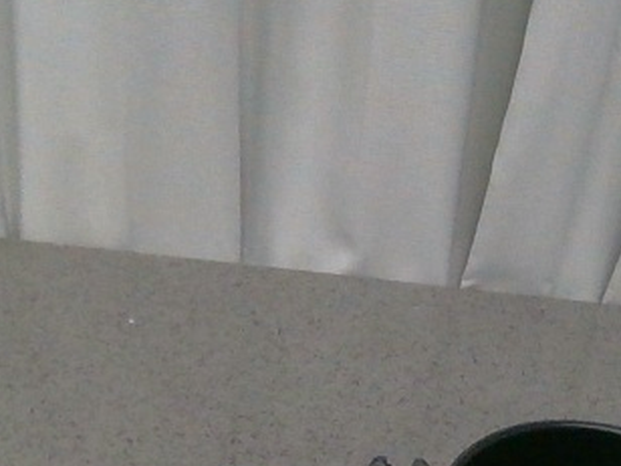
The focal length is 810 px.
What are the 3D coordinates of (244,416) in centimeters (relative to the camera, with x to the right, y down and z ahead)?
(-4.4, 12.4, 53.2)

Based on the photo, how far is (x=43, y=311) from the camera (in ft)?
2.08

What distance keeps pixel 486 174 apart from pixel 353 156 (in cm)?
10.9

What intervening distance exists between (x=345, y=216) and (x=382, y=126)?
8.8 centimetres

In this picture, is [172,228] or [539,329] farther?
[172,228]

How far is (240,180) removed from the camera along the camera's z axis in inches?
27.15

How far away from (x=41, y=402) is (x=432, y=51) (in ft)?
1.23

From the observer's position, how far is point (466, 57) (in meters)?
0.62

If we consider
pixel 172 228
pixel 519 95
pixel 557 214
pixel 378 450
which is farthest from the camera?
pixel 172 228

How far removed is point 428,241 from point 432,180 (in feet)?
0.18

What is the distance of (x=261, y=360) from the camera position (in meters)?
0.59

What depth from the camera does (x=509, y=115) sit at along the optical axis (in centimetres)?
62.2

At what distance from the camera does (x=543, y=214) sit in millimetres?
663

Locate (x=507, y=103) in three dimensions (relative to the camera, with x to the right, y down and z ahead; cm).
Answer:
(15.3, -9.8, 64.1)

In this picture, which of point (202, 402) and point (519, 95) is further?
point (519, 95)

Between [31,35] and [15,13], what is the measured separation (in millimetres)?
20

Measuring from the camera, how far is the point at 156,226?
71.5cm

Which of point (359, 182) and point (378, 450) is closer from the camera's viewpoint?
point (378, 450)

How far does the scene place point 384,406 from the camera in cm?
55.1

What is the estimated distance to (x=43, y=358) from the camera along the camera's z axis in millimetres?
580

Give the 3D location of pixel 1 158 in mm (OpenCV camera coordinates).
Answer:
(-272, -64, 720)

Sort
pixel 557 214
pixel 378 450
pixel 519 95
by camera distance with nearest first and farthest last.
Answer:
1. pixel 378 450
2. pixel 519 95
3. pixel 557 214

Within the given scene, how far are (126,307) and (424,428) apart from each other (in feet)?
0.86
